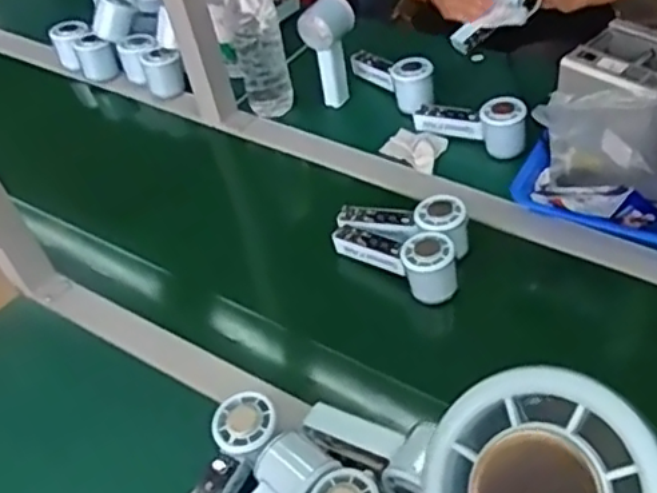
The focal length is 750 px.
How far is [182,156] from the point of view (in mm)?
1262

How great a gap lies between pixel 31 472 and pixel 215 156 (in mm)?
585

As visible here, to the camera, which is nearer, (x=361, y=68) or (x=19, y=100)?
(x=361, y=68)

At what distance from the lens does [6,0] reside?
1405 mm

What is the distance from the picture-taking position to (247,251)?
1324 millimetres

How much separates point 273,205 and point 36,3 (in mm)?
579

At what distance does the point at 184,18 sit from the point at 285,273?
464 mm

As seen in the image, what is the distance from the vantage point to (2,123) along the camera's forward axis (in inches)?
54.13

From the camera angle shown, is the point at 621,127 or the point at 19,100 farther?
the point at 19,100

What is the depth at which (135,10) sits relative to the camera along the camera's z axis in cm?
112.0

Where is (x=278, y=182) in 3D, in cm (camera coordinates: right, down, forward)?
(-7.7, -10.0, 118.3)

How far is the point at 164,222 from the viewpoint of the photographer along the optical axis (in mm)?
1383

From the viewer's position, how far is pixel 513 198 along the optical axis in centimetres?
87.1

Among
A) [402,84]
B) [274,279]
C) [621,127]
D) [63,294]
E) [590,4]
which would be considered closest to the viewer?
[621,127]

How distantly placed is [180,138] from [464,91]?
0.459m

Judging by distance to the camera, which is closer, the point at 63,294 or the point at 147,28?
the point at 63,294

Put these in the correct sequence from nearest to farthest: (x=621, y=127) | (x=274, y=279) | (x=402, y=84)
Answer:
(x=621, y=127)
(x=402, y=84)
(x=274, y=279)

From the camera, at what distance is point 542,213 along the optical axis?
84.4cm

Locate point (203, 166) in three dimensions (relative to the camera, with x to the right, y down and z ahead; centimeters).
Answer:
(-20.3, -13.2, 125.8)

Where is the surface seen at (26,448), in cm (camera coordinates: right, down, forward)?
(-31.4, 21.0, 82.5)

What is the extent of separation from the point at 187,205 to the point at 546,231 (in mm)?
690

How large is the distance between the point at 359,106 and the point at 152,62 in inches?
11.89

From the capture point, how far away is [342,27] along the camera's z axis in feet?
3.202
